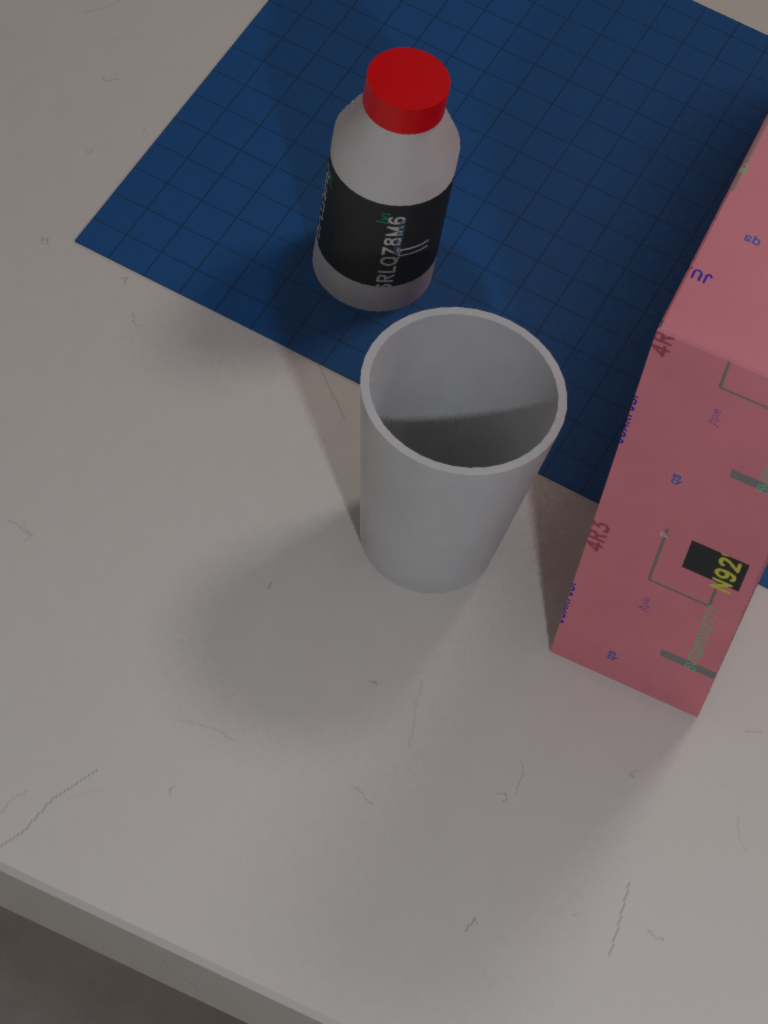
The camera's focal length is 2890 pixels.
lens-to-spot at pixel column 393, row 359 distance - 994mm.
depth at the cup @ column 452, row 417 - 1029mm.
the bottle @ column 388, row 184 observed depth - 1041mm.
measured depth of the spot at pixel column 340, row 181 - 1054mm.
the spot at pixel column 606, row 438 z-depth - 1080mm.
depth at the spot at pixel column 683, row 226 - 1144mm.
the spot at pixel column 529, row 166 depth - 1152mm.
